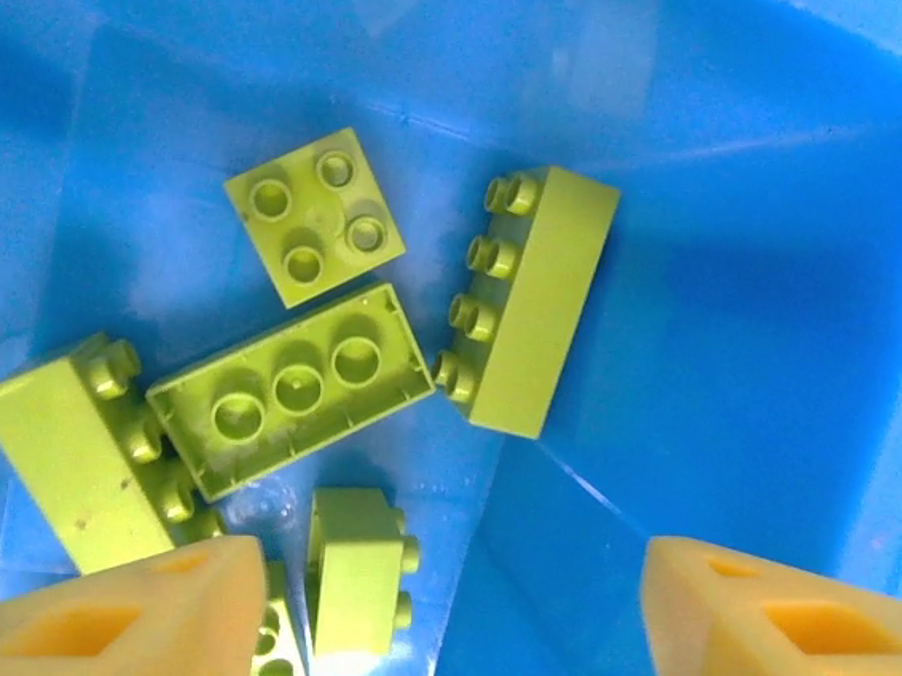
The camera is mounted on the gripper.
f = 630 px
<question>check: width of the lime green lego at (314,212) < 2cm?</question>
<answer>no</answer>
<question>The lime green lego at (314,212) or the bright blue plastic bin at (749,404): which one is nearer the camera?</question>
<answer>bright blue plastic bin</answer>
